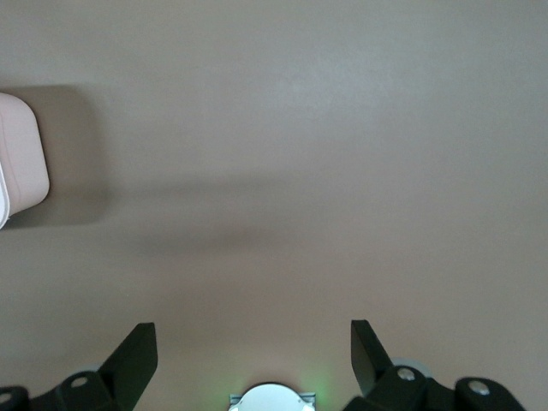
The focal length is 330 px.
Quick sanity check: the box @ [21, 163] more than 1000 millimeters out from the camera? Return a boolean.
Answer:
false
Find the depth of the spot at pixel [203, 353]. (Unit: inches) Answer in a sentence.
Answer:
The distance between the lens and the spot at pixel [203, 353] is 27.3 inches.
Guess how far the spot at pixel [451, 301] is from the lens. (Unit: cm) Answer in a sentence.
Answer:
In this image, the depth of the spot at pixel [451, 301] is roughly 65.2 centimeters.
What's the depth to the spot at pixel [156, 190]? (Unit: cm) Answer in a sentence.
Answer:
Measured from the camera, the spot at pixel [156, 190] is 61.3 centimeters away.
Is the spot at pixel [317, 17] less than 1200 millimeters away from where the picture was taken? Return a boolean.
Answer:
true
